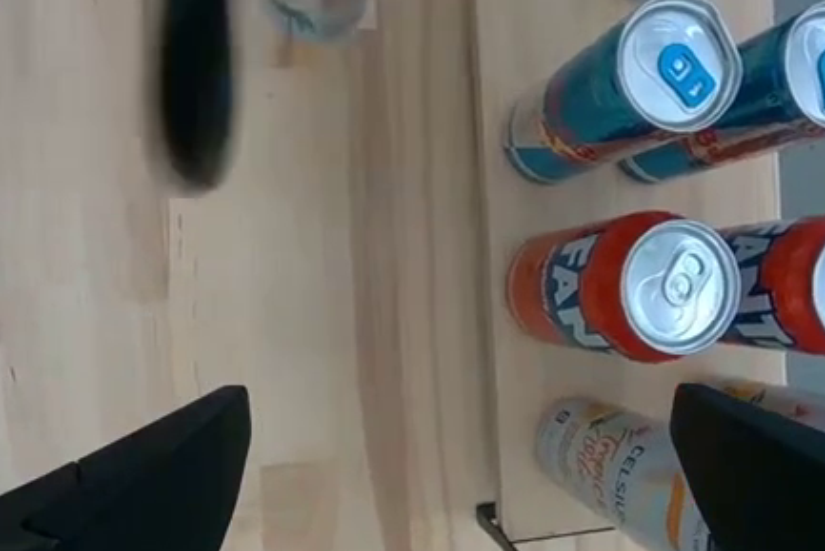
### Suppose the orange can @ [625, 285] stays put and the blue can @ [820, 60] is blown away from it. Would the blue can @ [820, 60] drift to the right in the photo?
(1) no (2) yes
2

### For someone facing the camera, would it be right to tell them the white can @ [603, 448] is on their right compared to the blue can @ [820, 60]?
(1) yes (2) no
1

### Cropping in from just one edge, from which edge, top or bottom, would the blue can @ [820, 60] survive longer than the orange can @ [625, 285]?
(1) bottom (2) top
1

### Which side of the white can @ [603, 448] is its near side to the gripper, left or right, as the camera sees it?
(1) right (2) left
2

